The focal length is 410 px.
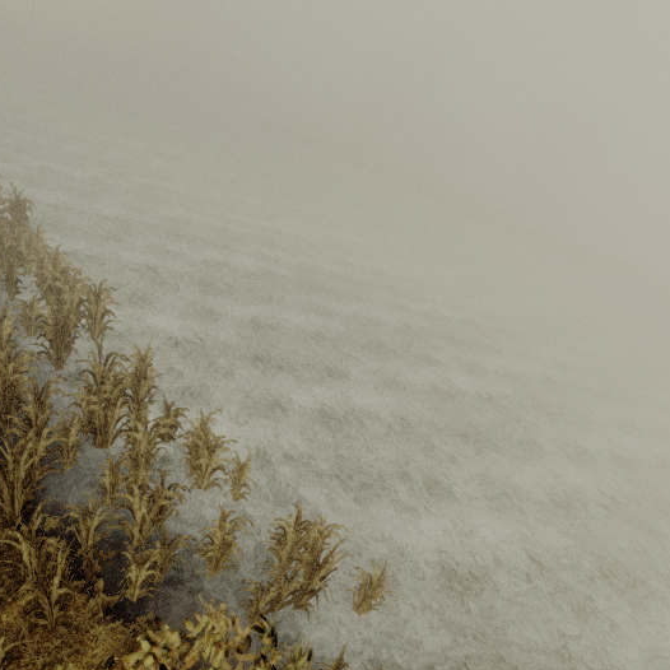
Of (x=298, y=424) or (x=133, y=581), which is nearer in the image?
(x=133, y=581)

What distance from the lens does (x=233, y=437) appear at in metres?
10.2

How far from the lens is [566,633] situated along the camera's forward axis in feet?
27.5

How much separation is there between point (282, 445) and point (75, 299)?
6.86 metres

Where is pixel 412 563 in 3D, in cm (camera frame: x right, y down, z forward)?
(168, 502, 867)

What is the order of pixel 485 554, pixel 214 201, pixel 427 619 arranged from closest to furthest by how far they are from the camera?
1. pixel 427 619
2. pixel 485 554
3. pixel 214 201

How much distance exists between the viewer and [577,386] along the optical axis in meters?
19.8

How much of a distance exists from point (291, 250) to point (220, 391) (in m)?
13.5

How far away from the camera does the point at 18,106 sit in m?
31.4

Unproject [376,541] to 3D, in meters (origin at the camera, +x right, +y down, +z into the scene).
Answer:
(0.92, 4.63, 8.85)

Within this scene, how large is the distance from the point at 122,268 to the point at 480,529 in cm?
1495

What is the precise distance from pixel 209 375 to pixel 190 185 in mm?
20793

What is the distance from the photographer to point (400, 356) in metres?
16.5

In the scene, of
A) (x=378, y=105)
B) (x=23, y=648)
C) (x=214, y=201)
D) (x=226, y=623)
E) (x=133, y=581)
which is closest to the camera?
(x=226, y=623)

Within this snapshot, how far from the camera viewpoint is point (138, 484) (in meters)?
7.43

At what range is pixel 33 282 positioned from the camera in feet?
42.8

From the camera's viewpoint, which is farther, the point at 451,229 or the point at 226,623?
the point at 451,229

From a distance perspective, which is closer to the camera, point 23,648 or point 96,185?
point 23,648

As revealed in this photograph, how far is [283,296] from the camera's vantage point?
17.9 metres
